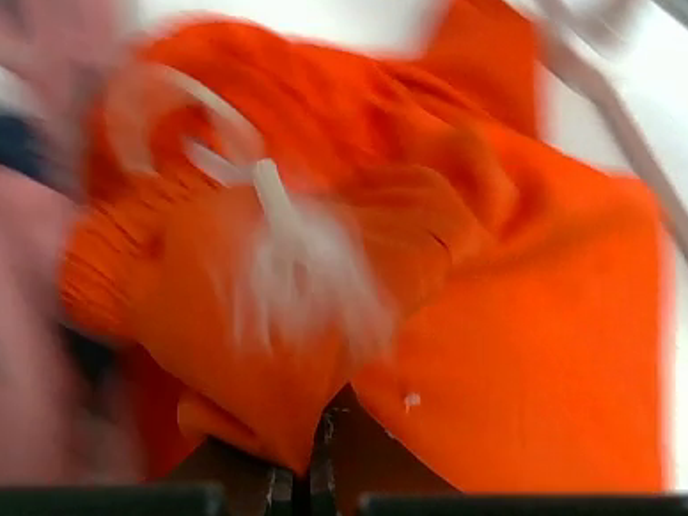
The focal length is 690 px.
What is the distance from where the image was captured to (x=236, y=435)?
0.094 metres

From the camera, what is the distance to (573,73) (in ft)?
1.530

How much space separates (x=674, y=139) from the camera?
0.436 m

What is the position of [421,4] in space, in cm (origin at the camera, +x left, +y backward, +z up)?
(-5.4, -49.6, 17.9)

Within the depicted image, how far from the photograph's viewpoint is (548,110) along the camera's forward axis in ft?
1.517

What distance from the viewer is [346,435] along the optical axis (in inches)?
3.77

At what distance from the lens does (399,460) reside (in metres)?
0.087

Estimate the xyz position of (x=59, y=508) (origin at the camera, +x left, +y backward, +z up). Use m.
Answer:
(0.014, -0.033, -0.012)

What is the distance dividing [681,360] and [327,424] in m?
0.362

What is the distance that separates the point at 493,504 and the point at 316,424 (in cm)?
6.7

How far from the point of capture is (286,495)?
0.075 m

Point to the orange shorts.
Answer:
[502,314]

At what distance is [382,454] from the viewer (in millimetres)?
88
